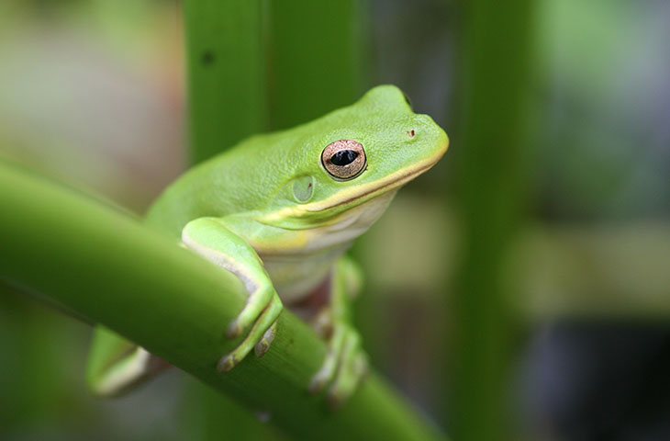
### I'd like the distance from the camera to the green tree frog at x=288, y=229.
11.7 centimeters.

